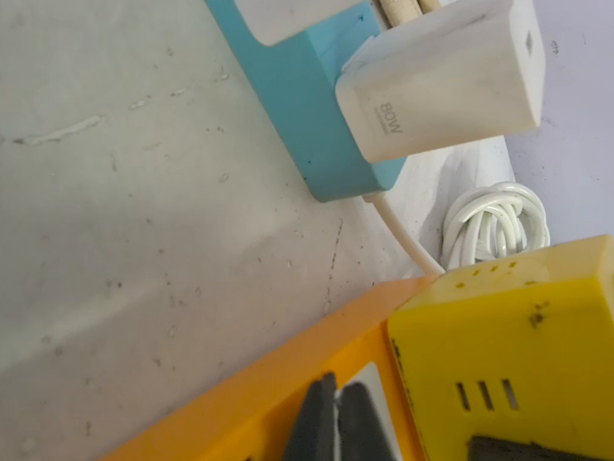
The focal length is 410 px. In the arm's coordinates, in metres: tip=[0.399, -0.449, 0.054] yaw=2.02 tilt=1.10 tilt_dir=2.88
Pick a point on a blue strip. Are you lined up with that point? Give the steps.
Blue strip: at (283, 79)
Where the gripper would land if lowered straight down: (304, 398)
Offset right in the image ≈ 0.005 m (as if seen from straight overhead; perspective puts the point's pixel left of the landing spot)
Offset up in the image ≈ 0.091 m
Image right, in the arm's axes = (cos(yaw), sin(yaw)) = (cos(2.02), sin(2.02)) = (-0.434, 0.901)
Image up, in the arm's axes = (-sin(yaw), cos(yaw)) = (-0.901, -0.434)
Move = offset right · image right + offset up · image up = 0.005 · (-0.434, 0.901) + 0.091 · (-0.901, -0.434) = (-0.084, -0.035) m
New position = tip + move = (0.399, -0.449) + (-0.084, -0.035) = (0.315, -0.484) m
Length of the move = √((-0.084)² + (-0.035)²) = 0.091 m
Lined up (within 0.02 m)? 0.091 ≥ 0.02, so no
